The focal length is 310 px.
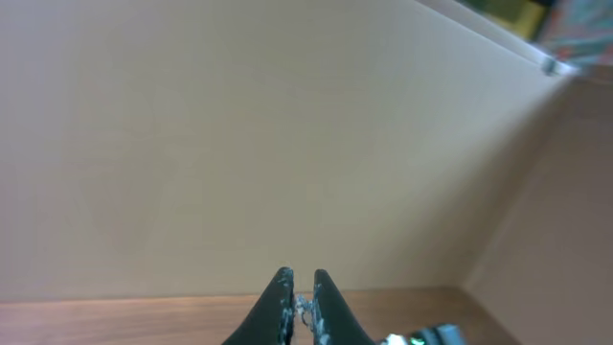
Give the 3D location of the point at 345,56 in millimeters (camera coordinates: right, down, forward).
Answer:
(71, -220, 580)

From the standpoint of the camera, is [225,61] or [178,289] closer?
[225,61]

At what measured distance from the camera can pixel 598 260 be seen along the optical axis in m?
0.764

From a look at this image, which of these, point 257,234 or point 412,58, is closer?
point 412,58

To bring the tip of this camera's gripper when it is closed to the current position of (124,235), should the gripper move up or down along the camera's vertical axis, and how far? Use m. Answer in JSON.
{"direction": "down", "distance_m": 0.087}

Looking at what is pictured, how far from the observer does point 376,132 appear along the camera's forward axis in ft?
2.240

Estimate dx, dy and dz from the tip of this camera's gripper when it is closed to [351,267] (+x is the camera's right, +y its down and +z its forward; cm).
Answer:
(12.1, 22.5, 75.7)

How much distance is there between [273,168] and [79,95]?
1.132 feet

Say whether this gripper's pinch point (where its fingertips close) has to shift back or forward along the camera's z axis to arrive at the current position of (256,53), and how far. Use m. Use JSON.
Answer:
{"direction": "forward", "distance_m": 0.434}

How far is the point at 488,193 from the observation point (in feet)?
2.961

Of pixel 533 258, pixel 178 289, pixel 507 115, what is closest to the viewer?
pixel 178 289

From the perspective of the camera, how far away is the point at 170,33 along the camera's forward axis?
47.6 cm

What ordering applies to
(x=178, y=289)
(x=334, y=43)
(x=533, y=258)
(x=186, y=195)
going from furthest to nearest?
(x=533, y=258) > (x=178, y=289) > (x=186, y=195) > (x=334, y=43)

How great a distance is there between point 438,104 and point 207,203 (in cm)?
54.9

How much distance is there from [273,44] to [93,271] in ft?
1.847

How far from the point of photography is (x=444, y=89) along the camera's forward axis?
69.0 cm

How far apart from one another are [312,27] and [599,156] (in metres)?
0.805

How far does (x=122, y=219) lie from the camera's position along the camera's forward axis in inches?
23.03

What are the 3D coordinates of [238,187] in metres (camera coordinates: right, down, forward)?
(-0.139, 0.028, 0.634)

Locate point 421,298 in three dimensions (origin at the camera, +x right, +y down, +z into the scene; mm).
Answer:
(354, 386, 955)

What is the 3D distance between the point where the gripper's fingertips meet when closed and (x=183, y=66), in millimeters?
500

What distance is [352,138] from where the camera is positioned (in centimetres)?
67.0

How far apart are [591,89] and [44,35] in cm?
118.1

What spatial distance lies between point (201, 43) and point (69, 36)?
7.11 inches

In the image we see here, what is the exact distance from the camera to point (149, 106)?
0.514 meters

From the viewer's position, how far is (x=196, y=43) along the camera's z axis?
1.622 feet

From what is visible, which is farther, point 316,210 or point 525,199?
point 525,199
